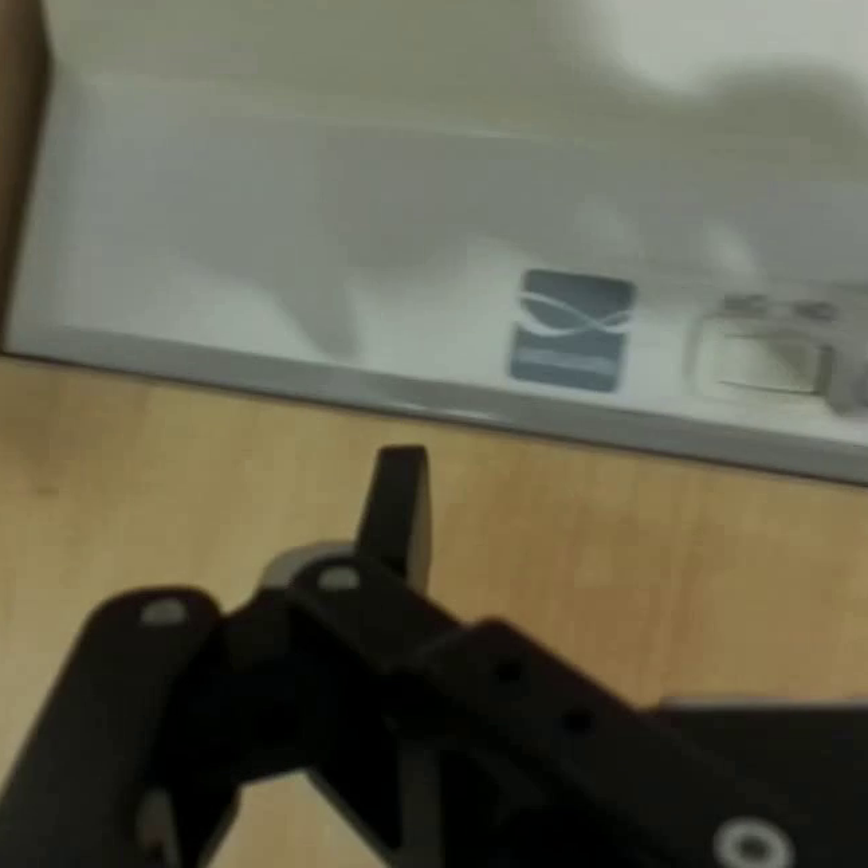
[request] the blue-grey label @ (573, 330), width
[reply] About 0.022 m.
